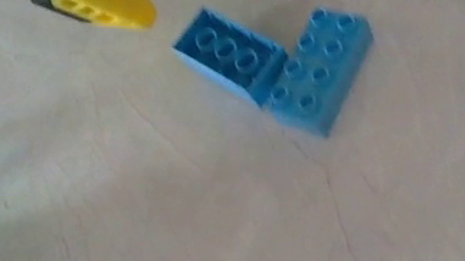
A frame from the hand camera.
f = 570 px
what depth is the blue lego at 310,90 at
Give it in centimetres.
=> Approximately 28.9 centimetres
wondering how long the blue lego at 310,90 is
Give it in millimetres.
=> Approximately 65 millimetres
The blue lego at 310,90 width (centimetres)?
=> Approximately 3.3 centimetres
